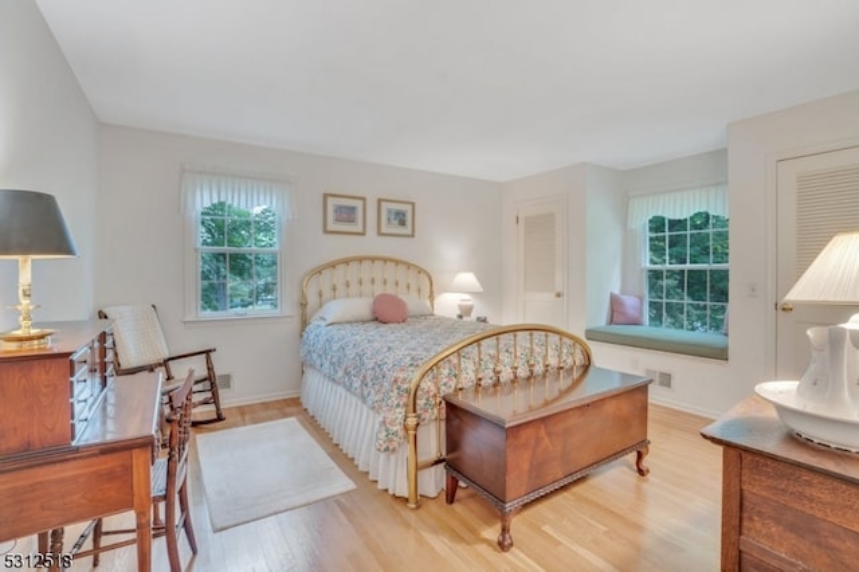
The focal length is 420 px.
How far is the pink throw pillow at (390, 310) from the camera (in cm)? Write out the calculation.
Edges: (371, 308), (408, 308)
Physical size ≈ 34.6 cm
Apparent size = 408 - 371 = 37 px
Distance from the camera = focal length * physical size / apparent size = 420 * 34.6 / 37 = 392.8 cm
